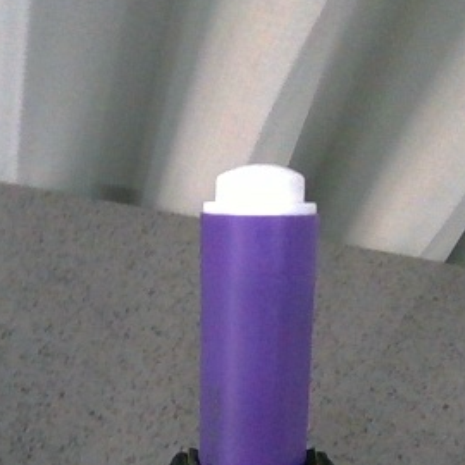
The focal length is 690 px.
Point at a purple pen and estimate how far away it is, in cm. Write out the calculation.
Position in the image: (260, 221)
Endpoints: (199, 451), (304, 452)
Apparent span = √((304 - 199)² + (452 - 451)²) = 105 px
Real span ≈ 1.4 cm
Depth = focal length × real span / apparent span = 690 × 1.4 / 105 = 9.2 cm
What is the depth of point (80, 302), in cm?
33.8
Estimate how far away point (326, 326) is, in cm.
37.9
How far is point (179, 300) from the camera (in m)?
0.359
